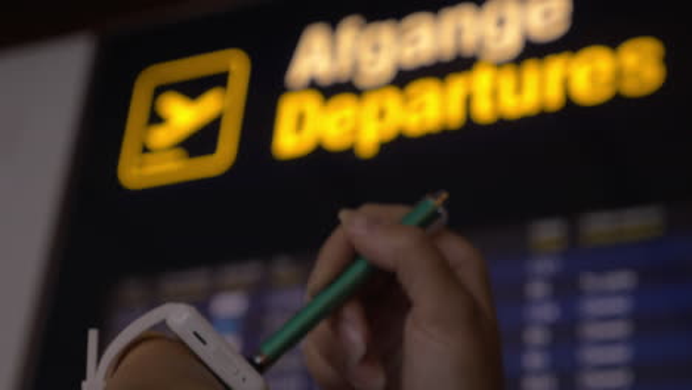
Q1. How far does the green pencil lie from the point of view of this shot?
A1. 742 mm

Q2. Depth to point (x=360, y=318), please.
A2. 761 mm

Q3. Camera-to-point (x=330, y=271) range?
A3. 764 mm

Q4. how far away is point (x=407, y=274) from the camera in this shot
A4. 713 mm

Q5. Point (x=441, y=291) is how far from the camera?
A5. 704 mm

